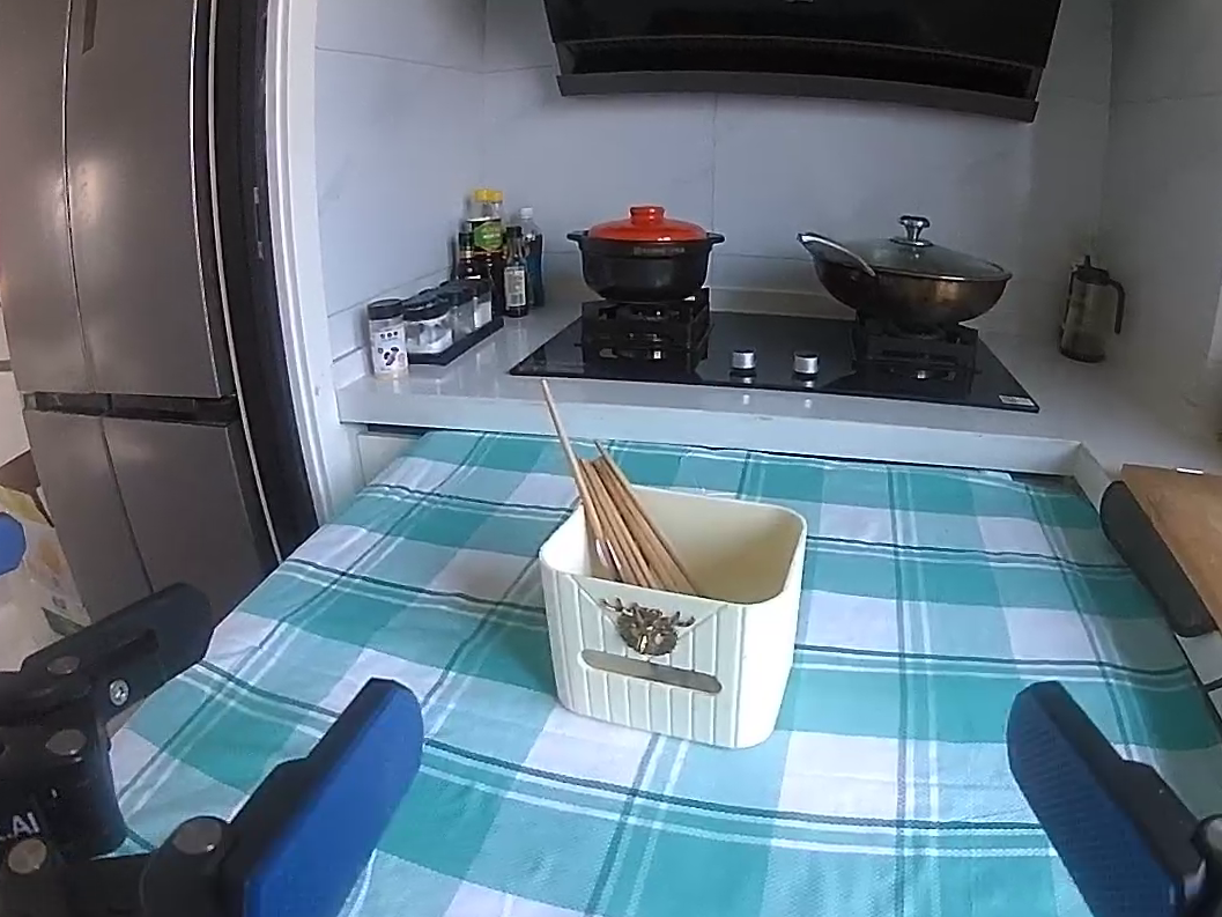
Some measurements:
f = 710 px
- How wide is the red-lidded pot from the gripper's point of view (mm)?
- about 200 millimetres
